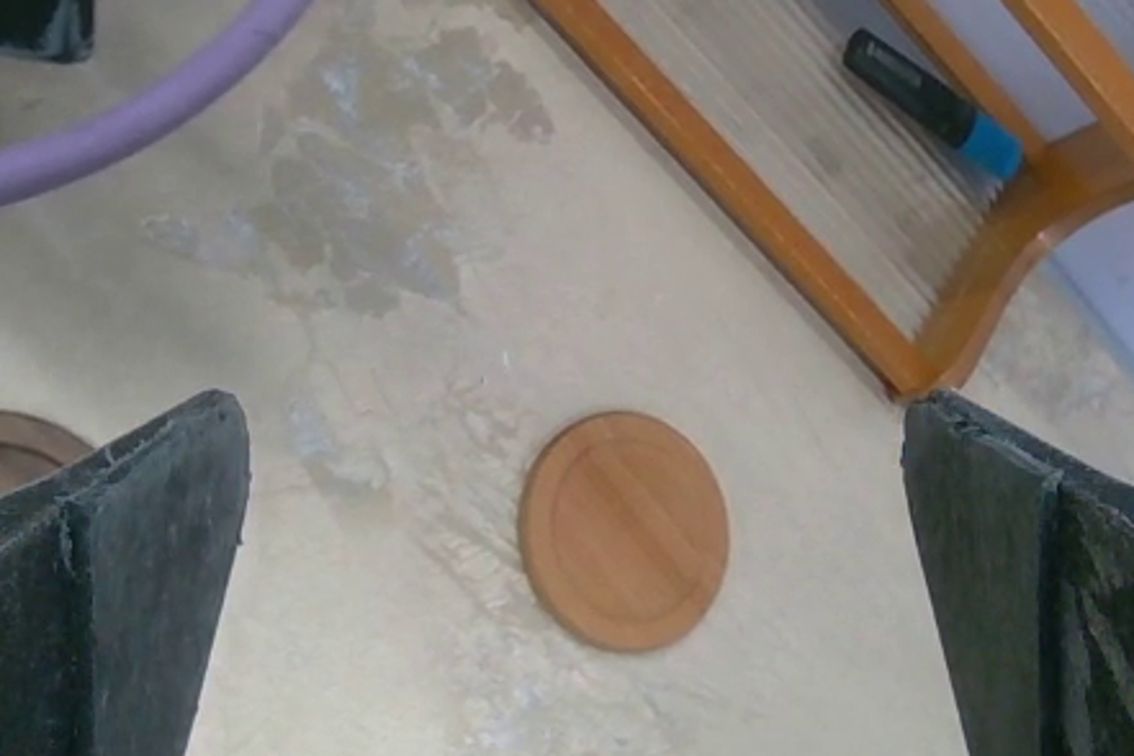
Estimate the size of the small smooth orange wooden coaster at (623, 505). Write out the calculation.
Actual span: about 8.9 cm
Edge pixels: (624, 412), (624, 651)
Span in pixels = 651 - 412 = 239 px
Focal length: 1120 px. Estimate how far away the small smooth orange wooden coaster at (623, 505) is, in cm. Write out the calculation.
Distance = focal length * actual span / span in pixels = 1120 * 8.9 / 239 = 41.7 cm
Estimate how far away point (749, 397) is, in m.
0.48
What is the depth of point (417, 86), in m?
0.44
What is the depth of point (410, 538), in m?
0.39
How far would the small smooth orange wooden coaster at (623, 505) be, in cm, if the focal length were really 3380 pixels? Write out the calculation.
Distance = focal length * actual span / span in pixels = 3380 * 8.9 / 239 = 125.9 cm
